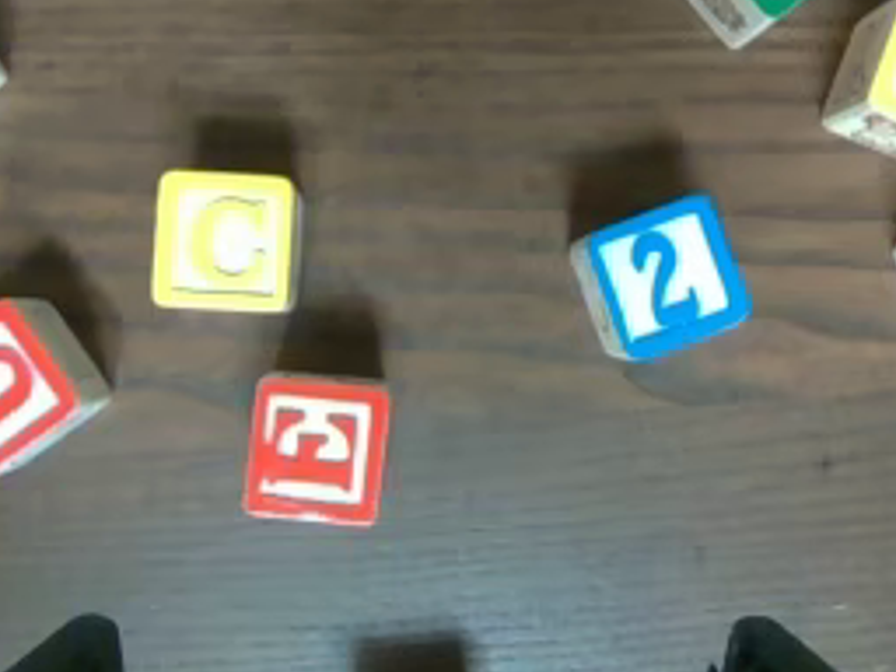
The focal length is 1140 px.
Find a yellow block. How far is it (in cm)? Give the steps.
Location: (229, 215)
Edges: (158, 237), (294, 247)
Size in pixels = √((294 − 158)² + (247 − 237)²) = 136 px
Real size ≈ 3.0 cm
Distance from the camera = focal length × real size / size in pixels = 1140 × 3.0 / 136 = 25.1 cm
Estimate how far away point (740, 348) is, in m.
0.28
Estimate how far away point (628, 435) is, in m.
0.28
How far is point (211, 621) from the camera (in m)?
0.28
